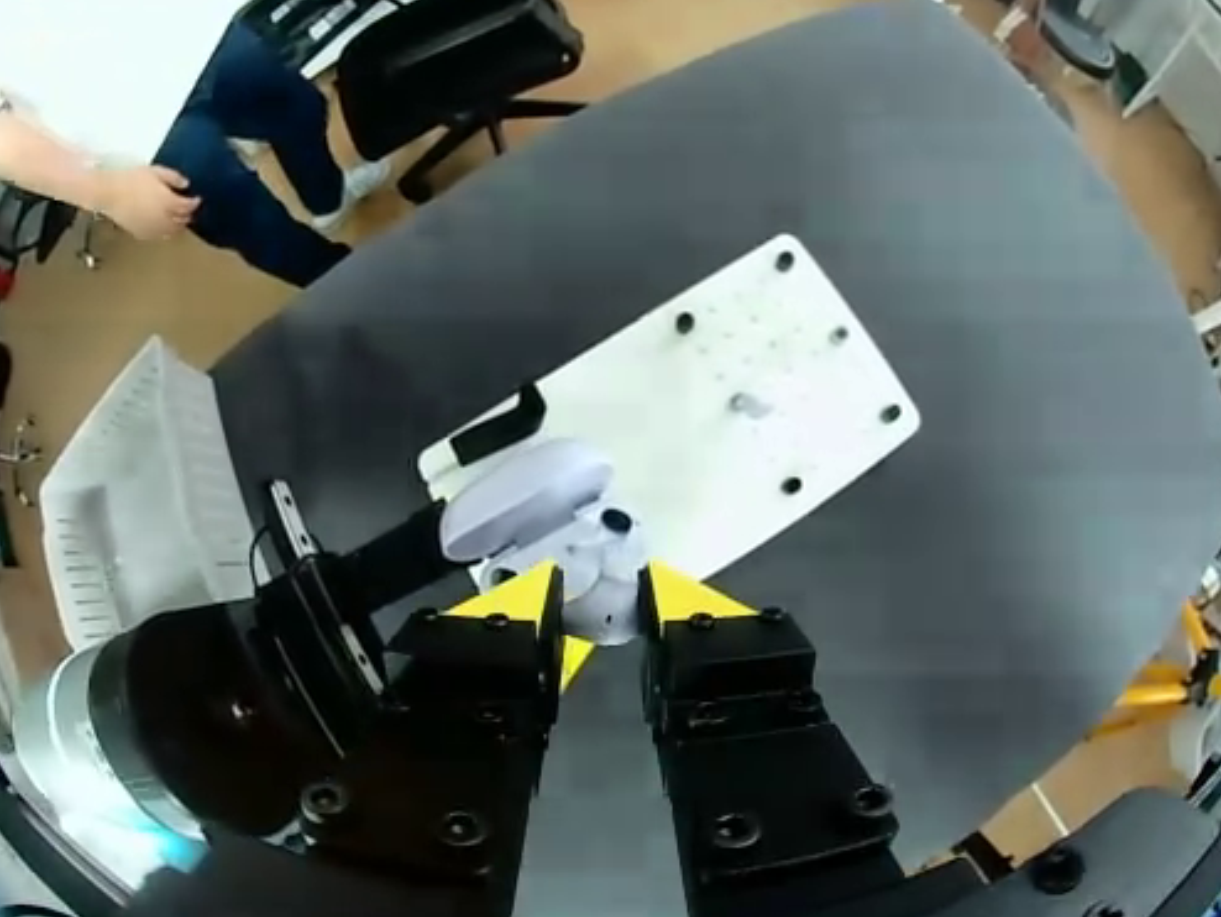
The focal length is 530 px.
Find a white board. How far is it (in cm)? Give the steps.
Position in the image: (722, 470)
Opposite edges: (650, 311), (785, 527)
Size in the image = sqrt((785 - 650)^2 + (527 - 311)^2) = 255 px
Physical size ≈ 16.0 cm
Depth = focal length * physical size / size in the image = 530 * 16.0 / 255 = 33.3 cm
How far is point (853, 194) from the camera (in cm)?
34.5
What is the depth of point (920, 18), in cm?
38.2
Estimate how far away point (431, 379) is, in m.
0.354
